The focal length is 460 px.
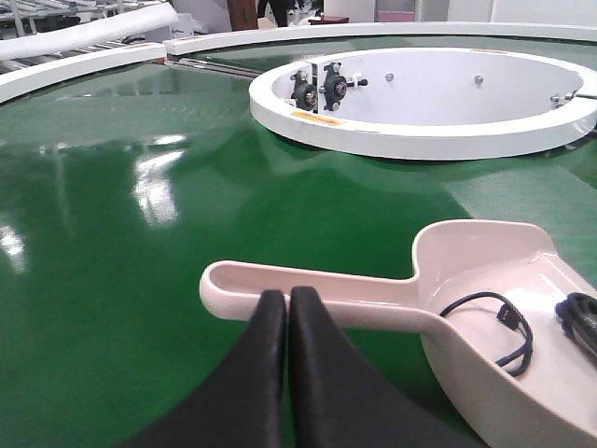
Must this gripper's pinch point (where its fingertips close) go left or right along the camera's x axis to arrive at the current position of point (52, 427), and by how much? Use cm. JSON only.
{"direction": "left", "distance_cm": 13.4}

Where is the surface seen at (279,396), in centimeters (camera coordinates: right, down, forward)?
(-0.1, 3.2, 7.8)

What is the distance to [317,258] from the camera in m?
0.406

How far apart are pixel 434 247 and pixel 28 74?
0.966 metres

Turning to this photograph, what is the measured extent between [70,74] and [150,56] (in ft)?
0.822

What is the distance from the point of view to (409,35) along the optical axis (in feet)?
5.059

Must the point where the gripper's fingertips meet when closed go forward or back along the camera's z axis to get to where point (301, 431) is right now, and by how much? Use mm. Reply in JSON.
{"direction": "back", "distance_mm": 33}

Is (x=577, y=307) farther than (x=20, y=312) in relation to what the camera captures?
No

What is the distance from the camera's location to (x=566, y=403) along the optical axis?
0.261 m

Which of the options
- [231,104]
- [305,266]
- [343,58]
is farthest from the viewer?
[343,58]

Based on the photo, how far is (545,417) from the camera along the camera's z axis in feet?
0.650

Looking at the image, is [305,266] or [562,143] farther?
[562,143]

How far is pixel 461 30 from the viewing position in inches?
59.44

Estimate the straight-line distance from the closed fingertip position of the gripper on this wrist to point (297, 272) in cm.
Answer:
12.0

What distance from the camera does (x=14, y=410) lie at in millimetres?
275

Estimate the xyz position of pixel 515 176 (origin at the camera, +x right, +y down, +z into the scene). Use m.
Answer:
(0.261, -0.030, 0.529)

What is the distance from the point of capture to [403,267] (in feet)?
1.278

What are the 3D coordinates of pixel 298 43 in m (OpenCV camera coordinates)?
(0.038, -0.518, 1.497)

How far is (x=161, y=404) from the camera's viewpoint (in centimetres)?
27.6

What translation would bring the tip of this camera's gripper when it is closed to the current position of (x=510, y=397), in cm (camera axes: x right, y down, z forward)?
(10.1, 5.8, 9.0)

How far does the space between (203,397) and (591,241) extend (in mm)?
443

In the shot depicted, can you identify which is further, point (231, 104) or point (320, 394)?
point (231, 104)

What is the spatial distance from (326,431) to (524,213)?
0.460 m

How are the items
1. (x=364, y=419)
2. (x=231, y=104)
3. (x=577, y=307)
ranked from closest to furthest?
(x=364, y=419), (x=577, y=307), (x=231, y=104)

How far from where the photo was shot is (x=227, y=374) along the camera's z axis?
0.250 feet

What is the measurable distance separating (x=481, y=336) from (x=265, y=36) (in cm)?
136.1

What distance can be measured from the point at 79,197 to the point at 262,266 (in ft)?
1.216
